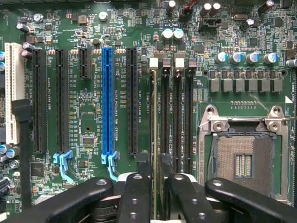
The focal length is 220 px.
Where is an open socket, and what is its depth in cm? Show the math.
Position in the image: (241, 165)
Opposite edges: (198, 151), (288, 154)
Size in pixels = √((288 − 198)² + (154 − 151)²) = 90 px
Physical size ≈ 7.7 cm
Depth = focal length × physical size ÷ size in pixels = 220 × 7.7 ÷ 90 = 18.8 cm
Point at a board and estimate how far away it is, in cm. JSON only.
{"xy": [86, 117], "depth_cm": 19.6}
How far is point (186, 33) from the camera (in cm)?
19.1
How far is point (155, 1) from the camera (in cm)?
19.1
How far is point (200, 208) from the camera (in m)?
0.078
